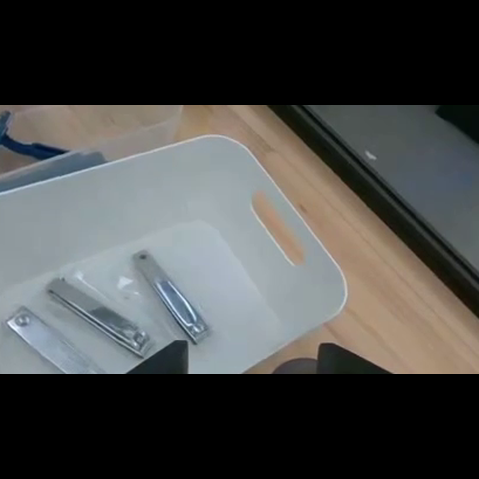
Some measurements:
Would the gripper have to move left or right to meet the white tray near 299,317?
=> Right.
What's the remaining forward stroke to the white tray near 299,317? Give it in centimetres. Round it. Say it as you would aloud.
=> Twelve centimetres.
